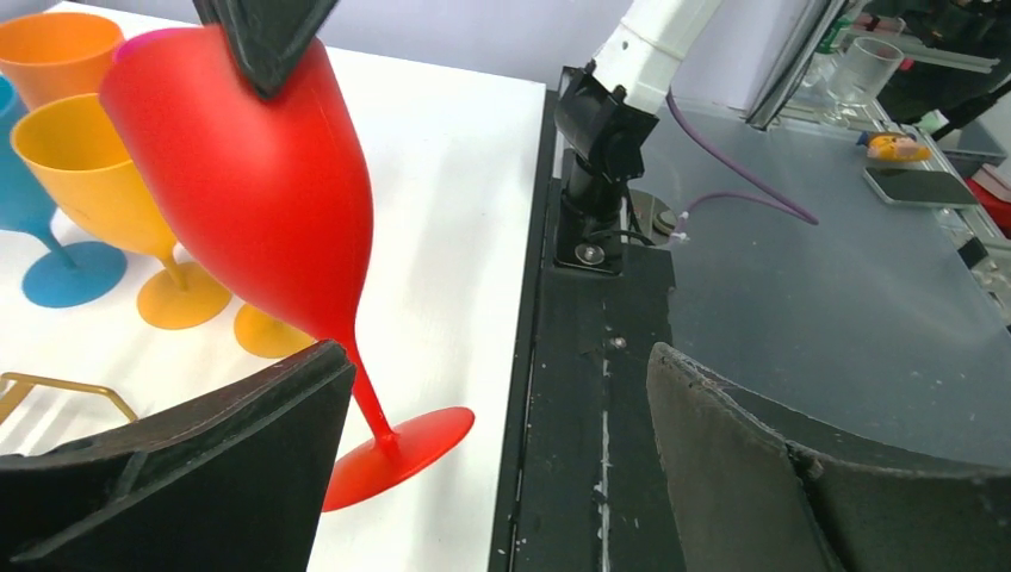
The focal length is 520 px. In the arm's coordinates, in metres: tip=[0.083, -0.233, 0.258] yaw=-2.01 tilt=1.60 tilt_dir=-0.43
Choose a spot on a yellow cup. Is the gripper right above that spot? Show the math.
Yellow cup: at (64, 140)
Going straight down, the gripper lands at: (457, 565)
Gap right in the picture ≈ -0.282 m
Gap up in the picture ≈ 0.206 m
Picture right, in the arm's axes = (cos(yaw), sin(yaw)) = (cos(-2.01), sin(-2.01)) = (-0.425, -0.905)
Picture up, in the arm's axes = (-sin(yaw), cos(yaw)) = (0.905, -0.425)
Move = gap right · picture right + gap up · picture up = -0.282 · (-0.425, -0.905) + 0.206 · (0.905, -0.425) = (0.306, 0.168) m
Target = tip + move = (0.083, -0.233) + (0.306, 0.168) = (0.389, -0.065) m
Length of the move = √(0.306² + 0.168²) = 0.349 m
Lined up (within 0.02 m)? 0.349 ≥ 0.02, so no
